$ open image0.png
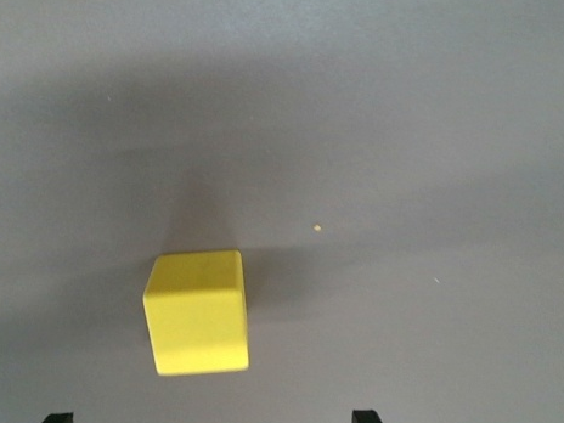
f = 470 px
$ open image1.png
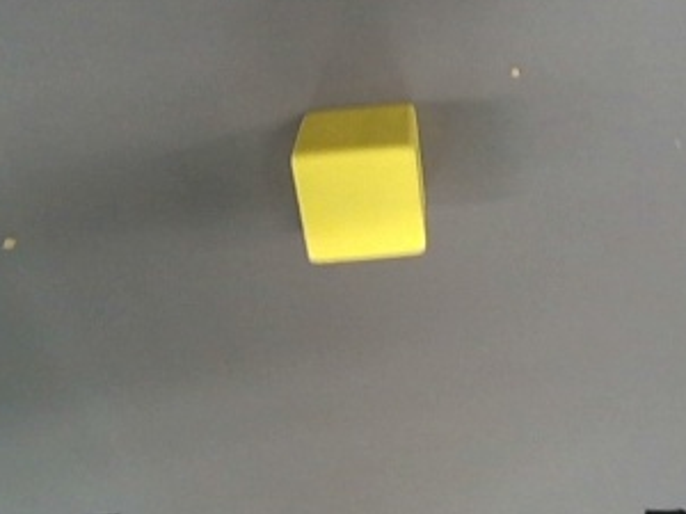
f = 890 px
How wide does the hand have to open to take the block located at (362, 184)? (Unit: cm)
5.3
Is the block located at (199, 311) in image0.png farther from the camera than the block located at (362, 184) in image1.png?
No.
